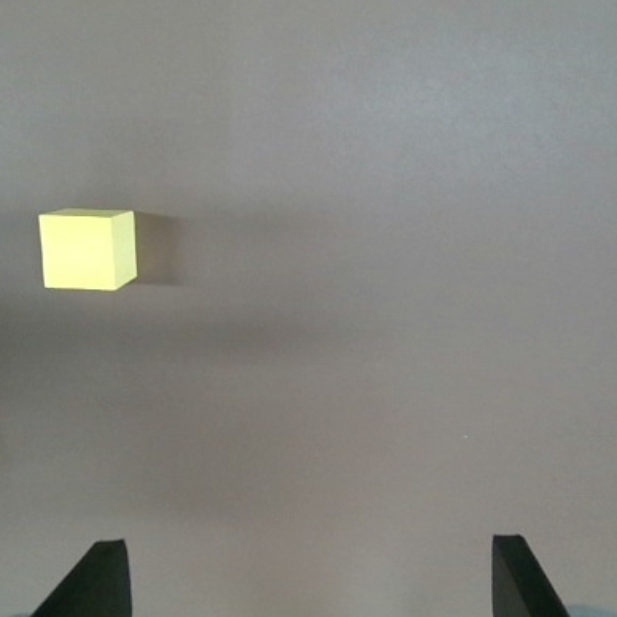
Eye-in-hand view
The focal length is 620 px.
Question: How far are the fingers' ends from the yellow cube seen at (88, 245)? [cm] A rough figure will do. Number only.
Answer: 43

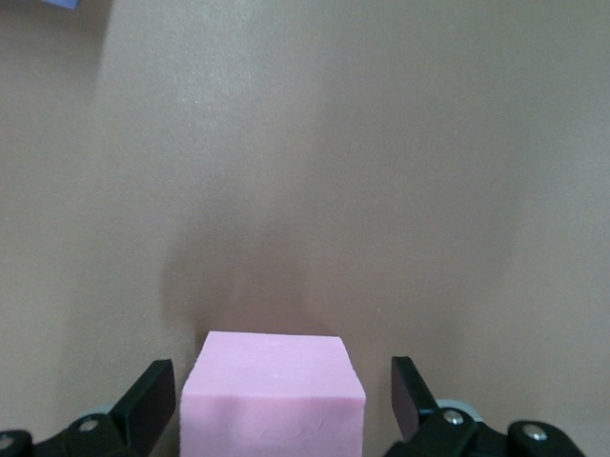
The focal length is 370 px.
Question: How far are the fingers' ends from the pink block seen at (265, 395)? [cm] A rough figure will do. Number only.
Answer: 5

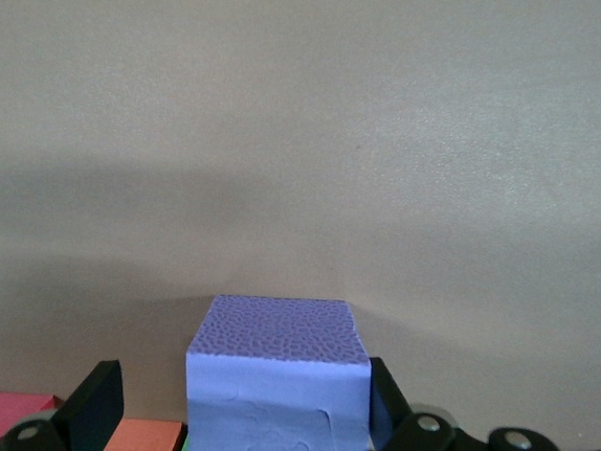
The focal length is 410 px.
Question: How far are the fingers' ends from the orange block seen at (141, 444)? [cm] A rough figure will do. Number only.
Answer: 7

